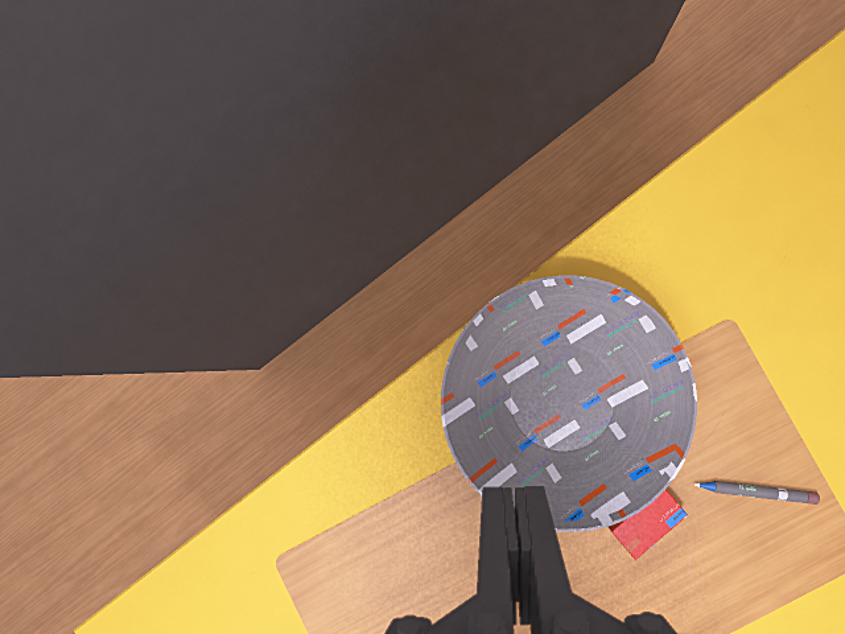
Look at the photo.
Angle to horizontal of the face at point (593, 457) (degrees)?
Around 35 deg
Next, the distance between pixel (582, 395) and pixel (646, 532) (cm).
Around 12.2 cm
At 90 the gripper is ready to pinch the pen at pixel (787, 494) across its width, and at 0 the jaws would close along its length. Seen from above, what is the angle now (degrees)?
Around 7 deg
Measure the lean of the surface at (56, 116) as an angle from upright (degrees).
Around 0 deg
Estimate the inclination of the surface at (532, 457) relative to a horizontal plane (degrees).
Around 35 deg
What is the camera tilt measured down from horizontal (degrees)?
Around 82 deg
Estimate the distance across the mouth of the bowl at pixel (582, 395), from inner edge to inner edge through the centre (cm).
Around 19.7 cm
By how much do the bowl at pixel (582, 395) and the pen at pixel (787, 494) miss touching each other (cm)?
Around 5.4 cm
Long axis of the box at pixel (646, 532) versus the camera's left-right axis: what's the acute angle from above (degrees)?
Around 40 deg
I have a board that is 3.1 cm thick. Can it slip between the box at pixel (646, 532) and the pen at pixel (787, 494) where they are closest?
Nope
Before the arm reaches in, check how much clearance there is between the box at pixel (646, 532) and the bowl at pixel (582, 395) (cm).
Around 2.3 cm
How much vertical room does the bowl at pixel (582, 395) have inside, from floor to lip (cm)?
Around 4.5 cm
